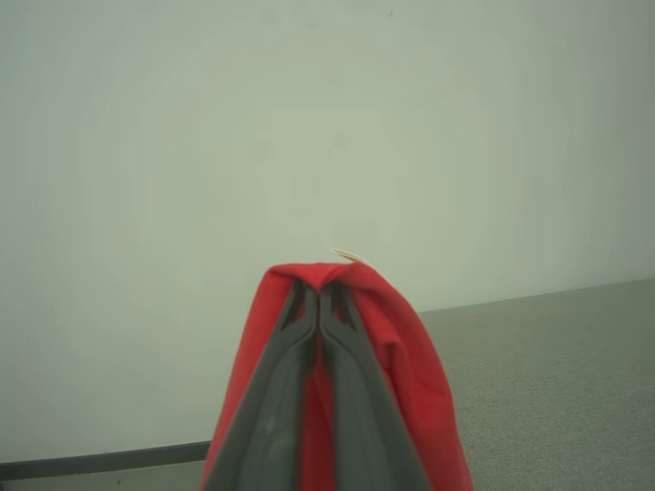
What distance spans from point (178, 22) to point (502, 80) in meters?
0.53

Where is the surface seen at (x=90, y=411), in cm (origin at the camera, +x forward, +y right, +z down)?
(70.5, -51.8, 36.2)

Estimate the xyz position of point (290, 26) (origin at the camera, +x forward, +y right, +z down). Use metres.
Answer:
(0.555, -0.058, -0.344)

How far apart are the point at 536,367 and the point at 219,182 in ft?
1.83

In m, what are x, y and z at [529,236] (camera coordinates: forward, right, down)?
(0.640, 0.387, -0.017)

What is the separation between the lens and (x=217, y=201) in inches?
24.24

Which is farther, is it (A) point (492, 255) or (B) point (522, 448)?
(A) point (492, 255)

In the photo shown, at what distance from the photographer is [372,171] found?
0.61m

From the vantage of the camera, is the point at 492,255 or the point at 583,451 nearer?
the point at 583,451

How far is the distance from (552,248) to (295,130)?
1.755ft

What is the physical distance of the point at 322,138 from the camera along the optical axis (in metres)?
0.60

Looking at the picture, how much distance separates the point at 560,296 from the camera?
0.59 m

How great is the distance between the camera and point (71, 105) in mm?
569

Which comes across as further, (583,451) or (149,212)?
(149,212)

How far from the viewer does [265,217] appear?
2.049ft

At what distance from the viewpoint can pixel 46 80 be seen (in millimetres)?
557

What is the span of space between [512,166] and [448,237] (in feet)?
0.54

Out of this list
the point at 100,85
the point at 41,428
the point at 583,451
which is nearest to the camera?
the point at 583,451

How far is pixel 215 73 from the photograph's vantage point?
1.864ft

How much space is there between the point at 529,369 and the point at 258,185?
499mm

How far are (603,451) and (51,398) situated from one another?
37.49 inches

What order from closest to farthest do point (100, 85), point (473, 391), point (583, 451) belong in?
point (583, 451) → point (473, 391) → point (100, 85)

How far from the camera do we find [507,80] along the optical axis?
1.897 ft
